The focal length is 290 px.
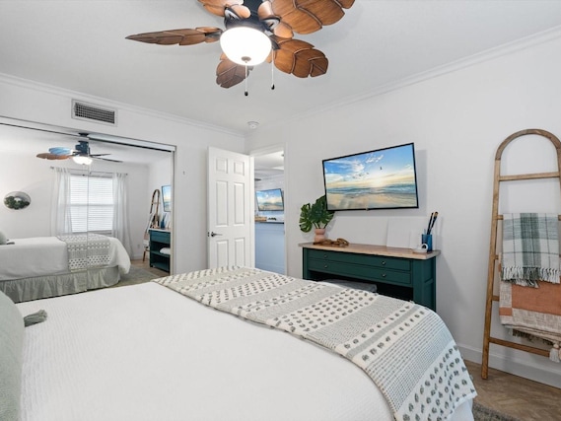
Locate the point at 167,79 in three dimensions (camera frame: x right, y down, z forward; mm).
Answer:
(-1036, -1204, 2692)

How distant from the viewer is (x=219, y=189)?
3868mm

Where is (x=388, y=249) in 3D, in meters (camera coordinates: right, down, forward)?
(0.99, 0.36, 2.59)

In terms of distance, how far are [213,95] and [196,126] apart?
97 cm

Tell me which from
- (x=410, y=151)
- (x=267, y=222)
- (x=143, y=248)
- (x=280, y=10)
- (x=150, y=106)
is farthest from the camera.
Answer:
(x=267, y=222)

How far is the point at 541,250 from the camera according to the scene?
1870mm

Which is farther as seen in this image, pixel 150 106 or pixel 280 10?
pixel 150 106

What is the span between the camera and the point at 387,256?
2381mm

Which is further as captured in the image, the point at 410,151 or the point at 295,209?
the point at 295,209

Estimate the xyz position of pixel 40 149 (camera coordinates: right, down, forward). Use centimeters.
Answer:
(-256, -66, 320)

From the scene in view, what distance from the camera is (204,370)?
854 millimetres

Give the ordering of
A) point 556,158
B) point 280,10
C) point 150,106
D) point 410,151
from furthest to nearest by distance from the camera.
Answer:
point 150,106, point 410,151, point 556,158, point 280,10

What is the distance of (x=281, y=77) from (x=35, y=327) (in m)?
2.44

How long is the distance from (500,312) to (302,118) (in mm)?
2783

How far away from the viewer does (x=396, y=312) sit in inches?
50.7

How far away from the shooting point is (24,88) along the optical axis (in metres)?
2.73

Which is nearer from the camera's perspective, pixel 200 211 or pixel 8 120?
pixel 8 120

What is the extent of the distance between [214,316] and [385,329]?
717mm

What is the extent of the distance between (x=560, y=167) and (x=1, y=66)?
431 cm

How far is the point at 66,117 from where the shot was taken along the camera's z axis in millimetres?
2941

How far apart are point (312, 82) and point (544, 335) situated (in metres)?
2.66

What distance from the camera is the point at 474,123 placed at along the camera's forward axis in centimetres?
230

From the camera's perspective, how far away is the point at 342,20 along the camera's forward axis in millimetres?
1843
